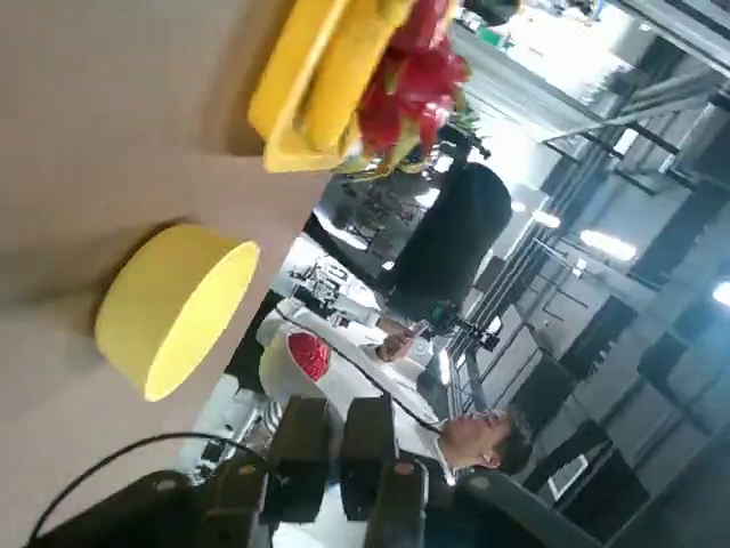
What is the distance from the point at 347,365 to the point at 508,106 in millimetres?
5690

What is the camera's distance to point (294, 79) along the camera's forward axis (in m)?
0.258

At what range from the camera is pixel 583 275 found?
20.062ft

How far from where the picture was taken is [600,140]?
19.794ft

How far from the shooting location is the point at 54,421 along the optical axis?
278 millimetres

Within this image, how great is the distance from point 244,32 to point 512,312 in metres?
6.719

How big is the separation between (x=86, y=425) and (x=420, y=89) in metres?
0.377

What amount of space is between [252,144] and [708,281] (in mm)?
4269

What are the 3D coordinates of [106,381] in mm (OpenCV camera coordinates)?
(-192, 75, 321)

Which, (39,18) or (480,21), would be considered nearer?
(39,18)

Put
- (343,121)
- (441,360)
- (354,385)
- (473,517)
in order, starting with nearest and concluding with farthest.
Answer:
(473,517), (343,121), (354,385), (441,360)

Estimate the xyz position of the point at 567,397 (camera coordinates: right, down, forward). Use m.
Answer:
(2.129, 1.275, 4.700)

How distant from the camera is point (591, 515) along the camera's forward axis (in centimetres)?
407.1

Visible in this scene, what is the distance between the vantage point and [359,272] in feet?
3.919

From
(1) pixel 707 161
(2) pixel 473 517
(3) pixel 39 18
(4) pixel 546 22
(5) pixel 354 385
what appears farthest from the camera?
(4) pixel 546 22

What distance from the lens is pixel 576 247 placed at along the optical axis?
20.508 ft

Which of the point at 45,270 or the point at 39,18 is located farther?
the point at 45,270

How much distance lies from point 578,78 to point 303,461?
656.2cm

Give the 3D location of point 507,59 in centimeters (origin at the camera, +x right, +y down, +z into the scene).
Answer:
(173.1, -273.5, 548.0)

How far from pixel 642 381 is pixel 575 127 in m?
3.603

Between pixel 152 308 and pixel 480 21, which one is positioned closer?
pixel 152 308

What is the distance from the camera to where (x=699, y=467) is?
284.9cm

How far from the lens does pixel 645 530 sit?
299.7 centimetres
